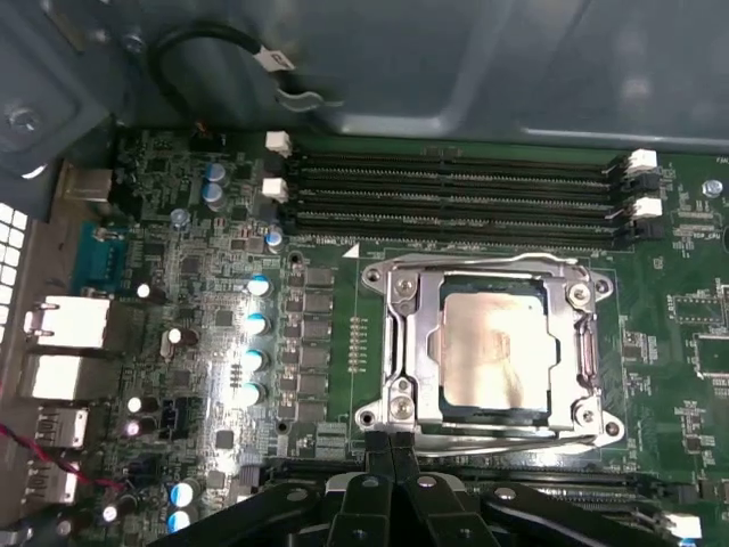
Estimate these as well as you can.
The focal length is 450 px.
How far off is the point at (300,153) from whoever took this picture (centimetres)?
18.8 centimetres
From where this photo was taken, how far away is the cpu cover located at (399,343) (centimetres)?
17.4 centimetres
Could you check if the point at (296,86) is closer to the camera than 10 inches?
yes
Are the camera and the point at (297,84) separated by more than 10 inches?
no
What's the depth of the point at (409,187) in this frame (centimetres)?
19.0 centimetres
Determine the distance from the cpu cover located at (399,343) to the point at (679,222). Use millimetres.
132 millimetres
